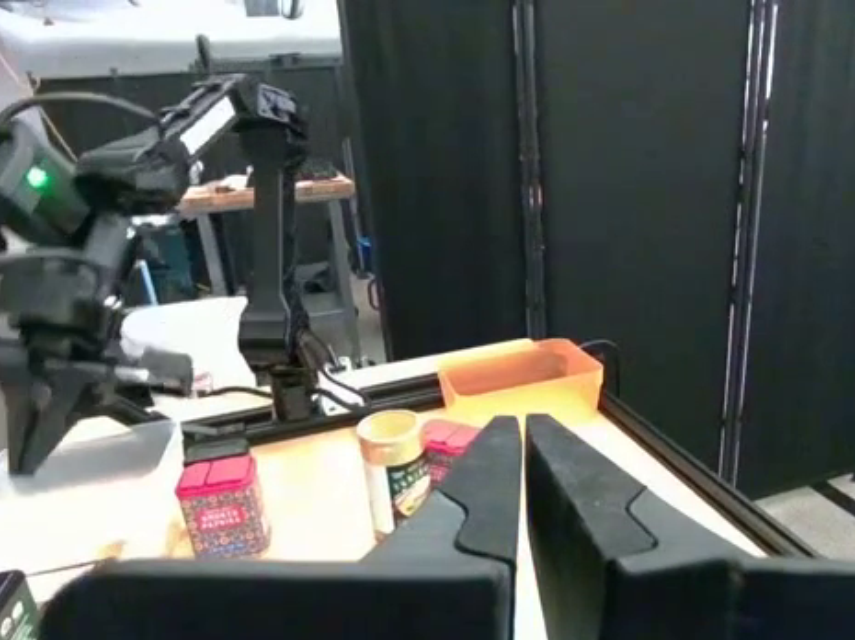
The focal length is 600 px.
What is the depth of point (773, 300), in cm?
156.3
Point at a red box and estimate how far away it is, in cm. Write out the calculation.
Position in the image: (216, 490)
Edges: (184, 518), (260, 501)
Apparent span = sqrt((260 - 184)**2 + (518 - 501)**2) = 78 px
True span ~ 6.4 cm
Distance from the camera = focal length * true span / apparent span = 600 * 6.4 / 78 = 49.2 cm
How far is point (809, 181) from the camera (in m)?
1.476
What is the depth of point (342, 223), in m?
3.154
